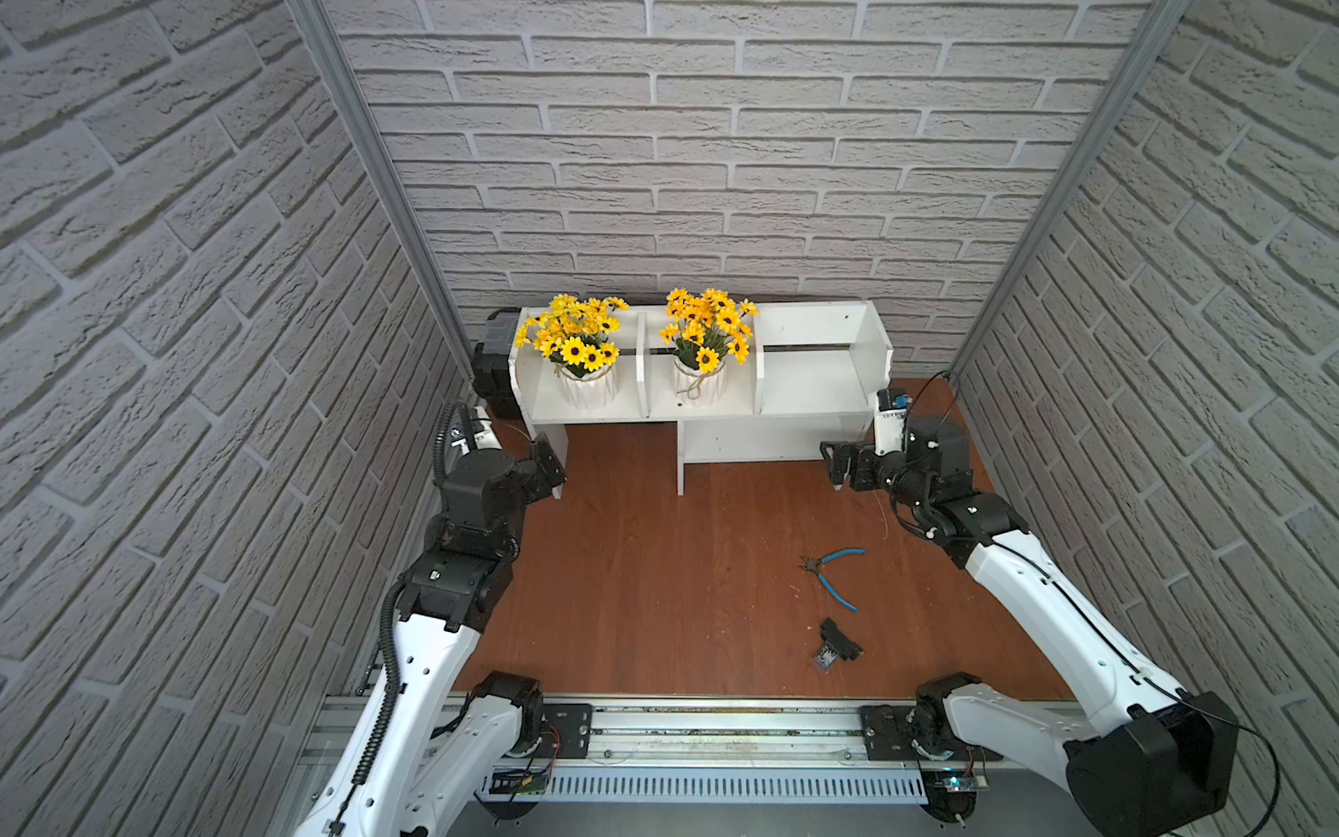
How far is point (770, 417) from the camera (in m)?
0.837
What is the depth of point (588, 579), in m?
0.911
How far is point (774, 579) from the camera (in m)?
0.912
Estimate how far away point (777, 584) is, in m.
0.910
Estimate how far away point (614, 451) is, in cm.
108.7
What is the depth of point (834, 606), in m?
0.882
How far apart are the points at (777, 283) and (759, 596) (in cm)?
64.3
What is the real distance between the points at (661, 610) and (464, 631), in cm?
46.8
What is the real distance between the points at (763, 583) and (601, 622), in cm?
29.4
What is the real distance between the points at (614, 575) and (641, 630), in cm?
11.0
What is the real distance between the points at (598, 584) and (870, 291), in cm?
82.5
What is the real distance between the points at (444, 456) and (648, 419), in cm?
38.8
